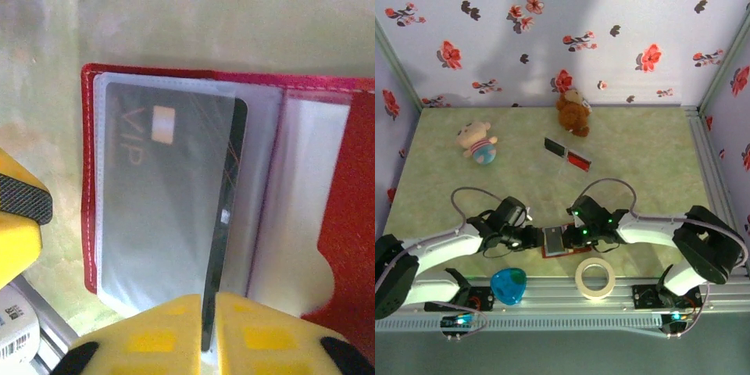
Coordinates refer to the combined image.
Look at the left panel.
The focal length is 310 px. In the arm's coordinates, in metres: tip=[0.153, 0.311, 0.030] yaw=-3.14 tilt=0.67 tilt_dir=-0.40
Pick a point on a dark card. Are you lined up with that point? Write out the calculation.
Dark card: pixel (158, 196)
Spot straight below the gripper: (220, 298)
Error right in the image: about -0.023 m
Error up in the image: about 0.032 m
Image right, in the arm's axes = (cos(yaw), sin(yaw)) = (cos(-3.14), sin(-3.14)) = (-1.000, -0.002)
Image up, in the arm's axes = (-sin(yaw), cos(yaw)) = (0.002, -1.000)
Move = error right * image right + error up * image up = -0.023 * (-1.000, -0.002) + 0.032 * (0.002, -1.000) = (0.023, -0.032) m
New position = tip + move = (0.153, 0.311) + (0.023, -0.032) = (0.176, 0.279) m
Distance to move = sqrt(0.023^2 + (-0.032)^2) = 0.039 m
Lined up (within 0.02 m)? 0.039 >= 0.02, so no
